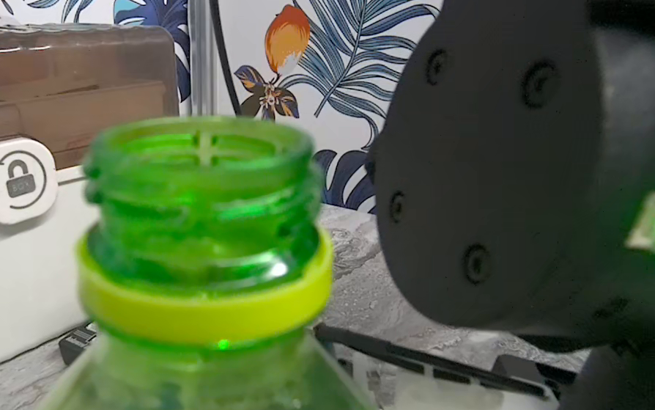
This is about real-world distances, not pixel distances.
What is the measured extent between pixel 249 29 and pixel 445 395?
2.301 ft

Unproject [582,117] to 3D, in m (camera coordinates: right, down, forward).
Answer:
(0.035, -0.011, 0.083)

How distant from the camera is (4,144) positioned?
0.893 feet

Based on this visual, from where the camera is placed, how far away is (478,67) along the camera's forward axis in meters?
0.10

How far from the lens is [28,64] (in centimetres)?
29.2

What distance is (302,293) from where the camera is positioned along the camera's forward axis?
6.8 cm

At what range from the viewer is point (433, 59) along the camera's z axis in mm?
106

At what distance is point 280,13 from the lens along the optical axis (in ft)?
2.44

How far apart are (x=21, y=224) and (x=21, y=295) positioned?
1.96 inches

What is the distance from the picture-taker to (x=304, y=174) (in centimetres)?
7.0

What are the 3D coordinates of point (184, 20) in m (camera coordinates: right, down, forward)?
(-0.234, -0.274, 0.779)

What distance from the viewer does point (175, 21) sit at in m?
0.76
